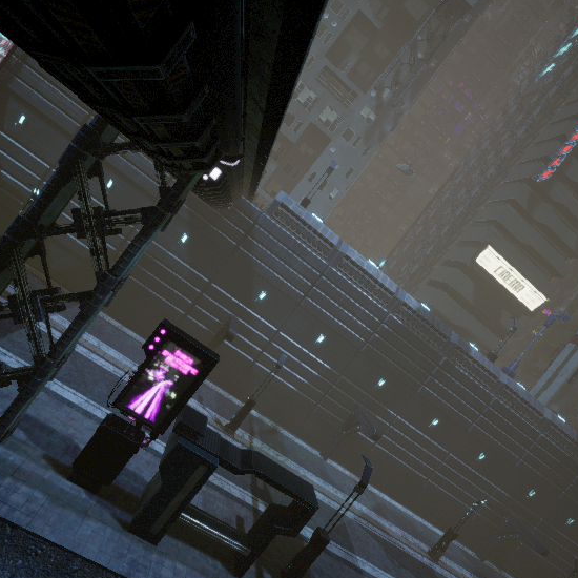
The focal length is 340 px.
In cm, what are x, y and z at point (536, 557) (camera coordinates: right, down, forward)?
(2266, 2455, 3143)

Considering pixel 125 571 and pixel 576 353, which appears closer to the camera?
pixel 125 571

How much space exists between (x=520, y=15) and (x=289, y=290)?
7494cm

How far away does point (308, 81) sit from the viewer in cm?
3524

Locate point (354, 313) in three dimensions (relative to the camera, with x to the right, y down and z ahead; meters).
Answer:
(4.88, 1.81, 25.06)

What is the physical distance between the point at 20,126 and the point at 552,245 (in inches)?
2081

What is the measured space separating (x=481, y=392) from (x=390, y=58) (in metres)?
38.7

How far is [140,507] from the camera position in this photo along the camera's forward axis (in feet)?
37.8

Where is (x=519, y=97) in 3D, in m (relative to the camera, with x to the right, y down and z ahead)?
(32.13, -26.76, 46.53)

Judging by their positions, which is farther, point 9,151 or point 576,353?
point 576,353

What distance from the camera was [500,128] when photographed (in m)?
51.9

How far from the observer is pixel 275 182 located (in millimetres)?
40927

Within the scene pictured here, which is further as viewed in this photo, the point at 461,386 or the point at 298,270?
the point at 461,386

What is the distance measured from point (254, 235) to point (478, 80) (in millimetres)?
63678

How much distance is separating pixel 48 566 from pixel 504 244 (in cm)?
4476

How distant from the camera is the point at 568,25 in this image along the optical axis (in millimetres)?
48324

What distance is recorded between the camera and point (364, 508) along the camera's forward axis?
2357cm

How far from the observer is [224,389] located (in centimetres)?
2495

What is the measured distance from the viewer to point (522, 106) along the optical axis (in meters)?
46.8

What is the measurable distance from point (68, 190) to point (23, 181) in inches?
601

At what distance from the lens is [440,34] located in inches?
1436

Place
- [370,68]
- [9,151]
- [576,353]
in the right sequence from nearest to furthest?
[9,151], [576,353], [370,68]

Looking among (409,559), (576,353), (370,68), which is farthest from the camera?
(370,68)
